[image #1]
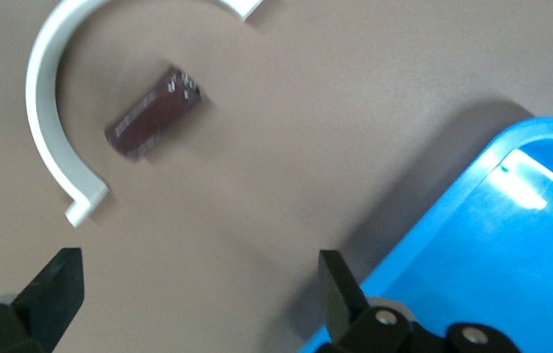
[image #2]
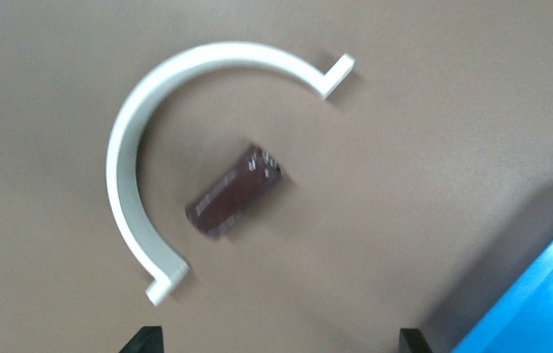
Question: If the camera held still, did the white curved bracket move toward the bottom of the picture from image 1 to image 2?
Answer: yes

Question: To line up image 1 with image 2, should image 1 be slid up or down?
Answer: down

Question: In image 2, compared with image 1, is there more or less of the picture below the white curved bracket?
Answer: less

